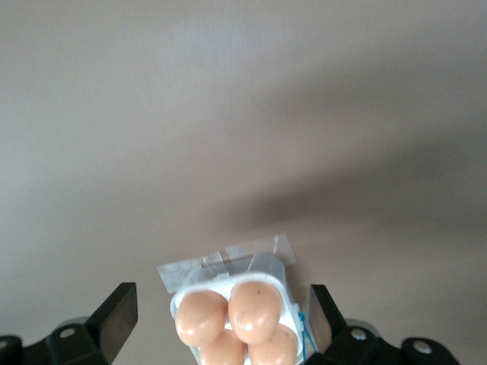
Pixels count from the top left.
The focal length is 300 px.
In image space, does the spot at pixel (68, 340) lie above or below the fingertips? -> below
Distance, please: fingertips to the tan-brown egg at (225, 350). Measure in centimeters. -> 11.2
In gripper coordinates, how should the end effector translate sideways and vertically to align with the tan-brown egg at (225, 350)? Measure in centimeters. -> left: 0.5 and down: 8.8
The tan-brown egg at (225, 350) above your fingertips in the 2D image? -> no
